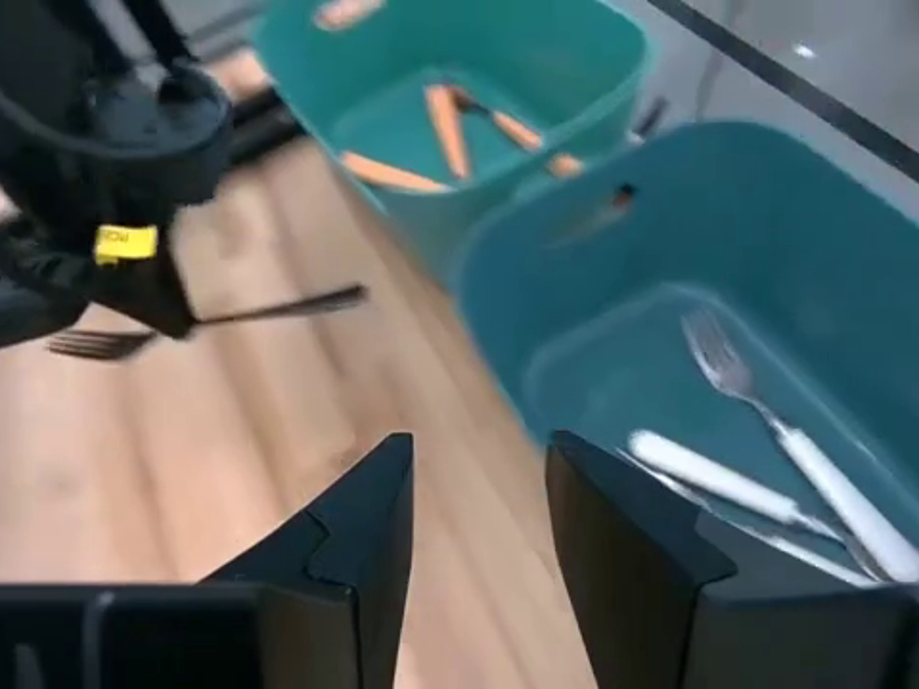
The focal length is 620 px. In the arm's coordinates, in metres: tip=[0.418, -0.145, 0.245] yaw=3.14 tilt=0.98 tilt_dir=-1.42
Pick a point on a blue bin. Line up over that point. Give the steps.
Blue bin: at (889, 343)
Where the gripper would land: (557, 659)
Offset right in the image ≈ 0.174 m
Offset up in the image ≈ 0.120 m
Image right, in the arm's axes = (cos(yaw), sin(yaw)) = (cos(3.14), sin(3.14)) = (-1.000, 0.002)
Image up, in the arm's axes = (-sin(yaw), cos(yaw)) = (-0.002, -1.000)
Move = offset right * image right + offset up * image up = 0.174 * (-1.000, 0.002) + 0.120 * (-0.002, -1.000) = (-0.174, -0.120) m
Goal = tip + move = (0.418, -0.145) + (-0.174, -0.120) = (0.244, -0.265) m
Length of the move = sqrt((-0.174)^2 + (-0.120)^2) = 0.211 m
Lined up already (within 0.02 m)? 0.211 >= 0.02, so no
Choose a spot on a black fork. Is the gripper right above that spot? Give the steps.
Black fork: at (123, 347)
Where the gripper would land: (557, 659)
Offset right in the image ≈ -0.302 m
Offset up in the image ≈ 0.224 m
Image right, in the arm's axes = (cos(yaw), sin(yaw)) = (cos(3.14), sin(3.14)) = (-1.000, 0.002)
Image up, in the arm's axes = (-sin(yaw), cos(yaw)) = (-0.002, -1.000)
Move = offset right * image right + offset up * image up = -0.302 * (-1.000, 0.002) + 0.224 * (-0.002, -1.000) = (0.302, -0.225) m
Goal = tip + move = (0.418, -0.145) + (0.302, -0.225) = (0.720, -0.370) m
Length of the move = sqrt(0.302^2 + (-0.225)^2) = 0.377 m
Lined up (within 0.02 m)? 0.377 >= 0.02, so no
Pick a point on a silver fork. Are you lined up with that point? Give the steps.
Silver fork: at (889, 548)
Where the gripper would land: (557, 659)
Offset right in the image ≈ 0.163 m
Offset up in the image ≈ 0.041 m
Image right, in the arm's axes = (cos(yaw), sin(yaw)) = (cos(3.14), sin(3.14)) = (-1.000, 0.002)
Image up, in the arm's axes = (-sin(yaw), cos(yaw)) = (-0.002, -1.000)
Move = offset right * image right + offset up * image up = 0.163 * (-1.000, 0.002) + 0.041 * (-0.002, -1.000) = (-0.163, -0.041) m
Goal = tip + move = (0.418, -0.145) + (-0.163, -0.041) = (0.255, -0.186) m
Length of the move = sqrt((-0.163)^2 + (-0.041)^2) = 0.168 m
Lined up (within 0.02 m)? 0.168 >= 0.02, so no
